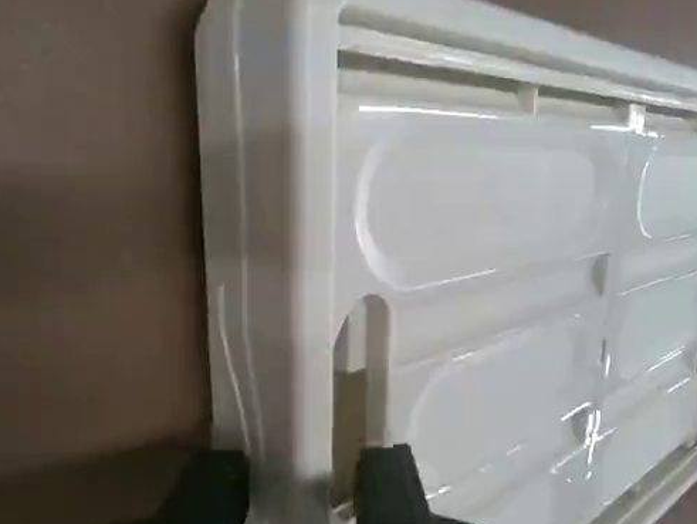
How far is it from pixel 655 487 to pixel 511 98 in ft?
1.04

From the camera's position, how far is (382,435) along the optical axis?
0.18 meters

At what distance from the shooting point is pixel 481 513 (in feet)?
0.77

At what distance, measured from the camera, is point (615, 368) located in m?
0.31

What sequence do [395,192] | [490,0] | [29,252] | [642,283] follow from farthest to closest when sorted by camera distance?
1. [642,283]
2. [490,0]
3. [395,192]
4. [29,252]

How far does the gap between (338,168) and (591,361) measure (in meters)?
0.20

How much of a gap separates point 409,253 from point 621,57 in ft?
0.41

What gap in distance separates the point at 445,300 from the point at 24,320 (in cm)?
12.9

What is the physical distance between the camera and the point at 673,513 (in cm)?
51.7

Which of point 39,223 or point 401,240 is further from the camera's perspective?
point 401,240

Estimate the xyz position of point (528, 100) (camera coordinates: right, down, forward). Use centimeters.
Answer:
(6.6, -5.9, 20.5)

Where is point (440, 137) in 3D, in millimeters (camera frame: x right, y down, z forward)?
(30, -40, 180)

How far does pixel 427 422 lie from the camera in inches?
7.83

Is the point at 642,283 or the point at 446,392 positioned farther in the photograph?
the point at 642,283

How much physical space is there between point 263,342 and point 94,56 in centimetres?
8.3

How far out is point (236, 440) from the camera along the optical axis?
0.15 metres

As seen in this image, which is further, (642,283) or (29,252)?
(642,283)

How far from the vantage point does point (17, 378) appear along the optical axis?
0.14 meters

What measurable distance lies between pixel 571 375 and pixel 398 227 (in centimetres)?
15.2

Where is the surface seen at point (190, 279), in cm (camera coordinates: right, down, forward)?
(-4.7, 0.5, 16.4)

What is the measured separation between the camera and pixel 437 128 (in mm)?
178

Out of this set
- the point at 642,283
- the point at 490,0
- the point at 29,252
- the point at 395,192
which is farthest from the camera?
the point at 642,283

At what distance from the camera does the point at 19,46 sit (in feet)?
0.42
